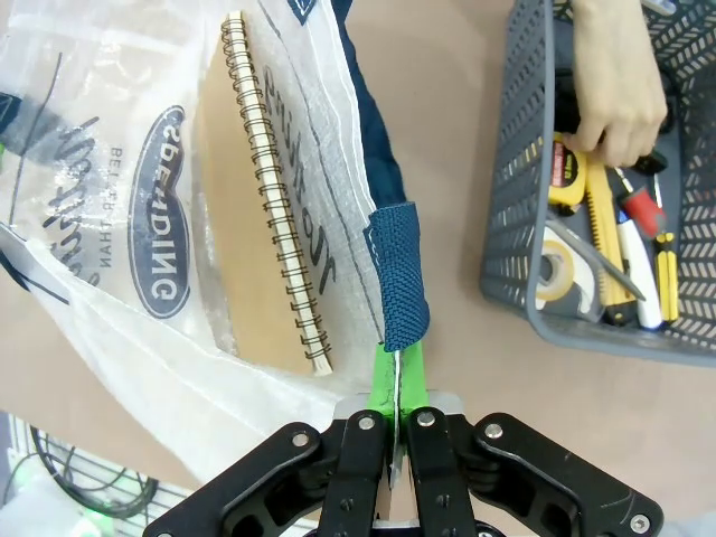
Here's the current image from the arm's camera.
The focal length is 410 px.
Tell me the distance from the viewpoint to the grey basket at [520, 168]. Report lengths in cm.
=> Looks like 24cm.
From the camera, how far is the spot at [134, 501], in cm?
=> I'd estimate 48cm.
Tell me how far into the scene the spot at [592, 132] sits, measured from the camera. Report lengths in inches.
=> Maybe 10in.
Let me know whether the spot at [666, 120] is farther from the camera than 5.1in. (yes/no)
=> yes
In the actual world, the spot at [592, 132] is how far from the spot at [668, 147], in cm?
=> approx 17cm
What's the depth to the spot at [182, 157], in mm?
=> About 314mm.
